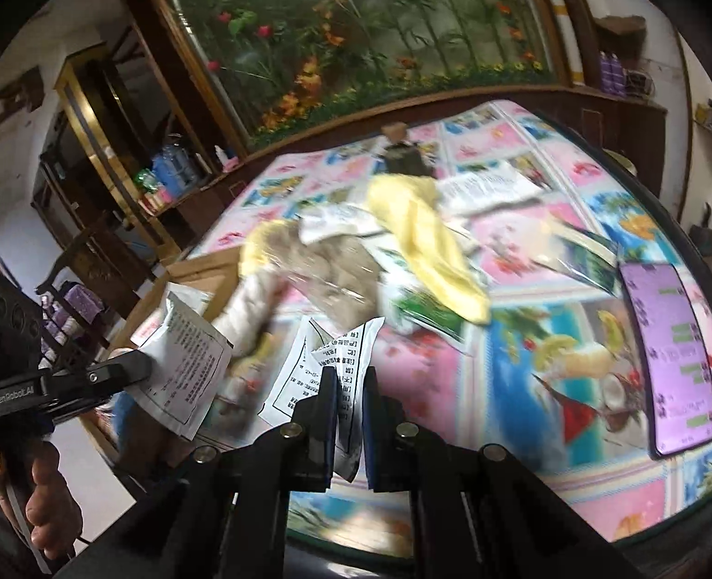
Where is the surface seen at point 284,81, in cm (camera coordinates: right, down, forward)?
(-35.4, -106.5, 114.5)

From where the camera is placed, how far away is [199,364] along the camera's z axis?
169 millimetres

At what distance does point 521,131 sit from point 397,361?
45.7 cm

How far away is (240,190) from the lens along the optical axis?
1.533 meters

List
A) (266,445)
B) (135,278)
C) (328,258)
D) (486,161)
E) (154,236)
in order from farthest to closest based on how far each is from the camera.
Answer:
1. (135,278)
2. (154,236)
3. (486,161)
4. (328,258)
5. (266,445)

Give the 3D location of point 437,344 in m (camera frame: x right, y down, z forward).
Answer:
(0.060, 0.039, 0.199)

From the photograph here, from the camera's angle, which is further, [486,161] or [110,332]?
[110,332]

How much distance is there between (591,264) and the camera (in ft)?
0.591

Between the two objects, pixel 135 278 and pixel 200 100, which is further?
pixel 135 278

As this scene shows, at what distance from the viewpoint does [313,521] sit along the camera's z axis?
0.434 ft

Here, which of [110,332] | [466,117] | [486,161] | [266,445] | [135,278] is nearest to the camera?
[266,445]

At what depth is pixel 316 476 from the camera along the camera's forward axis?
0.059 metres

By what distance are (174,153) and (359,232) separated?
1.732 metres

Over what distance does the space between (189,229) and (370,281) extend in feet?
7.491

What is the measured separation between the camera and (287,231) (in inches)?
12.69

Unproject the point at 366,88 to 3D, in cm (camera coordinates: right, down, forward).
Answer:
(5.8, -97.8, 114.8)

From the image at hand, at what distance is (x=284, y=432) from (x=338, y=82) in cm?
150.0

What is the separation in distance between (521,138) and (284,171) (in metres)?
0.545

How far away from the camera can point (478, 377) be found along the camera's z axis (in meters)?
0.169

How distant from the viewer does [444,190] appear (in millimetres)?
331

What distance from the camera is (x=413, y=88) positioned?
1.085 m

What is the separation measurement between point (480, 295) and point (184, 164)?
1.860 meters

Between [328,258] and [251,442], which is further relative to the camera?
[328,258]
